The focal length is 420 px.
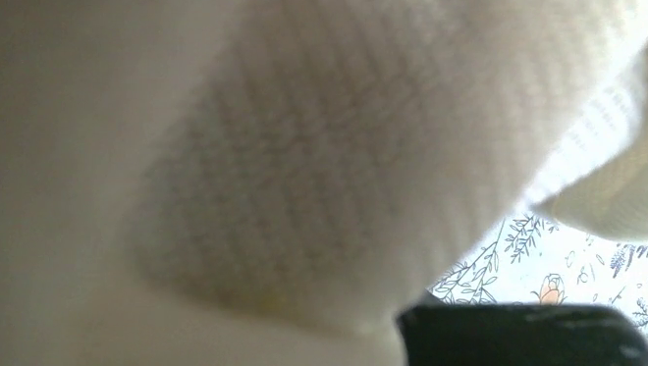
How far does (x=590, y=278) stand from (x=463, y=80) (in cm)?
19.7

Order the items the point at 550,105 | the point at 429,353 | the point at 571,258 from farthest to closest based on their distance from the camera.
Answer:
the point at 571,258, the point at 550,105, the point at 429,353

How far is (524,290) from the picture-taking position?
0.613ft

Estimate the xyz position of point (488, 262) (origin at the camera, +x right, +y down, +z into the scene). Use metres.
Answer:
(0.072, 0.034, 0.179)

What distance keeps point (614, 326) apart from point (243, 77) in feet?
0.161

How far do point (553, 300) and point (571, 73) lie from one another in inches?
6.82

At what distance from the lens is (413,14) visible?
0.181 ft

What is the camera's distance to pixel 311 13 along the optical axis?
0.056 metres

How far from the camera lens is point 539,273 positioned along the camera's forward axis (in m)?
0.190

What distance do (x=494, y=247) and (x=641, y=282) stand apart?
0.354ft

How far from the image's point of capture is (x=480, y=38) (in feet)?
0.180

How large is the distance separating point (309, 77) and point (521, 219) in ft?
0.530

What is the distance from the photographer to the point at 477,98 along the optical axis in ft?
0.180

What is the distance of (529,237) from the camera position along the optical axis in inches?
7.39

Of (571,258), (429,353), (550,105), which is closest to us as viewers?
(429,353)

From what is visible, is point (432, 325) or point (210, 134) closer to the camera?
point (432, 325)

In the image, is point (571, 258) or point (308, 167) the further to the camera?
point (571, 258)

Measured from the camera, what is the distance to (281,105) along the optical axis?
0.057 meters

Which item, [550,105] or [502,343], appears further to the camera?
[550,105]

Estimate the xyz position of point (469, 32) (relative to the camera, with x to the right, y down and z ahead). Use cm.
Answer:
(2.0, -2.0, 5.5)

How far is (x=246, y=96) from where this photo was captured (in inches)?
2.25

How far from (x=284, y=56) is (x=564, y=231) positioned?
188mm

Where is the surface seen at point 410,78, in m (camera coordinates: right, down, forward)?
(0.012, -0.014, 0.055)
